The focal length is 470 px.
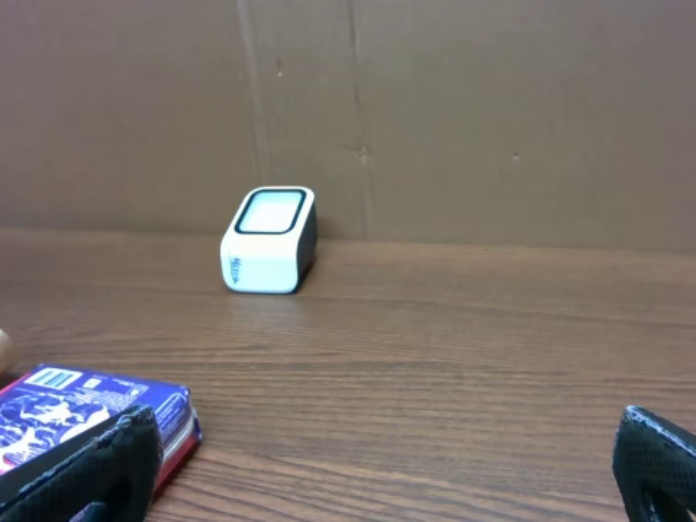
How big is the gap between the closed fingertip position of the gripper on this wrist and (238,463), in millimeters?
267

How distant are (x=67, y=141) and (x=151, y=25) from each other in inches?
9.52

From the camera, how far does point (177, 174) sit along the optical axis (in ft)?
2.337

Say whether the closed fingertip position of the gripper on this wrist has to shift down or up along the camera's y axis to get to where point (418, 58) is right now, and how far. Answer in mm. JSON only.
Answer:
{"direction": "up", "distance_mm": 274}

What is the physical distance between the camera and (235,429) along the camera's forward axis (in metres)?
0.356

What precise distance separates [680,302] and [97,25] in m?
0.786

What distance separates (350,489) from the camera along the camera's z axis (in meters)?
0.298

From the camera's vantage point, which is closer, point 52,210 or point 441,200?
point 441,200

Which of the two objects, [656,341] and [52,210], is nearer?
[656,341]

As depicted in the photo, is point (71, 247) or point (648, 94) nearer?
point (648, 94)

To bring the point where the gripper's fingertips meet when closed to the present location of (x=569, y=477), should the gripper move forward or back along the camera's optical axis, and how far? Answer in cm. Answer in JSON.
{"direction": "forward", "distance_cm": 19.2}

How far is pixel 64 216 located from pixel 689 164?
0.912m

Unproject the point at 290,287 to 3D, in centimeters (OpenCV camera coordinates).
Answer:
(-6.2, 3.0, 53.4)

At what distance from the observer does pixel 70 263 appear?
2.204 ft

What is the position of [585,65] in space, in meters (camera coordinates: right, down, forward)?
(0.264, -0.218, 0.501)

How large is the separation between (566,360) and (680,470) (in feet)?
1.148

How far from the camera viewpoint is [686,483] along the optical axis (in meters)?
0.069

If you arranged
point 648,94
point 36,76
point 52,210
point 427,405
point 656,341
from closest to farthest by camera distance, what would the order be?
1. point 427,405
2. point 656,341
3. point 648,94
4. point 36,76
5. point 52,210

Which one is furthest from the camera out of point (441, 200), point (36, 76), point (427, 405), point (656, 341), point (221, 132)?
point (36, 76)

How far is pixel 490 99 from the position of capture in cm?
54.4

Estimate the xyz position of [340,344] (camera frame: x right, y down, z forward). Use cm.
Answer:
(-0.6, 7.8, 44.2)

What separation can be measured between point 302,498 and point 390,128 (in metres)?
0.441

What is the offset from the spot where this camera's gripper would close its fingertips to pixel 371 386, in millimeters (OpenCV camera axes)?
(13, 68, 290)

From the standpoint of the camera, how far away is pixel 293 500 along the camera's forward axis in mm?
295

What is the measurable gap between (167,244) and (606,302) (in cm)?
58.4

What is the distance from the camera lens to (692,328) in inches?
16.18

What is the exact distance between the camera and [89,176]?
0.761 metres
